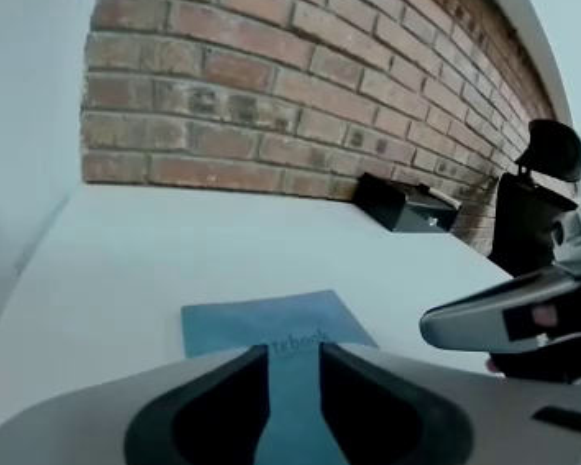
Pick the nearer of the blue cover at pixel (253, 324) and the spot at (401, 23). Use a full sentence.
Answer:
Of the blue cover at pixel (253, 324) and the spot at (401, 23), the camera is closer to the blue cover at pixel (253, 324).
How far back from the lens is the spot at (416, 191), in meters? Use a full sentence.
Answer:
The spot at (416, 191) lies at roughly 0.589 m from the camera.
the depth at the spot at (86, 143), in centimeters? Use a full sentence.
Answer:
The camera sees the spot at (86, 143) at a depth of 30.7 cm.
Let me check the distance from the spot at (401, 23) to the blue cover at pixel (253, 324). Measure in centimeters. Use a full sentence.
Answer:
The 3D distance between the spot at (401, 23) and the blue cover at pixel (253, 324) comes to 62.0 cm.
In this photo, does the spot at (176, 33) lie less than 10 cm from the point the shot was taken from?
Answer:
No
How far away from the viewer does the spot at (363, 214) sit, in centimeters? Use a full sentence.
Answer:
The camera sees the spot at (363, 214) at a depth of 54.1 cm.
